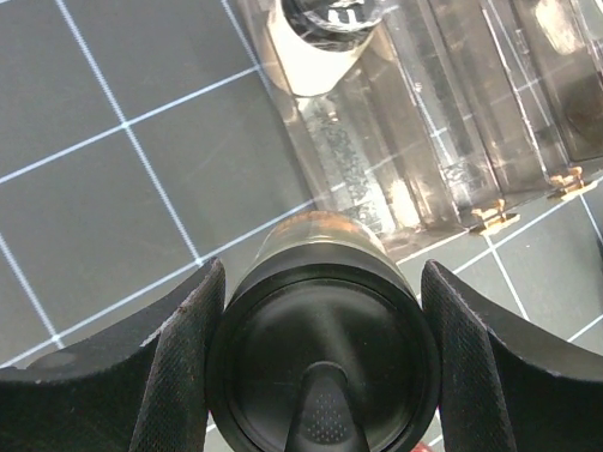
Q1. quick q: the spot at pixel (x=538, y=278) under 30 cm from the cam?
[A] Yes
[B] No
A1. B

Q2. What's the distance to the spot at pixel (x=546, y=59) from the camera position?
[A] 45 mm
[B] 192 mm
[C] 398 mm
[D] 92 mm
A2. C

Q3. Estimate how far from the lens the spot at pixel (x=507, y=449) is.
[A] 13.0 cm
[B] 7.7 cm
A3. B

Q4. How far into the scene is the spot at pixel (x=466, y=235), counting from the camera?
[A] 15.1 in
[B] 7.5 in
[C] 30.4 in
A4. A

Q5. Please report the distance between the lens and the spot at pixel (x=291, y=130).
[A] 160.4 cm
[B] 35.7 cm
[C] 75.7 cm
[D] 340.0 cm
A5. B

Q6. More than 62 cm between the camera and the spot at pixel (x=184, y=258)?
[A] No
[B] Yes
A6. A

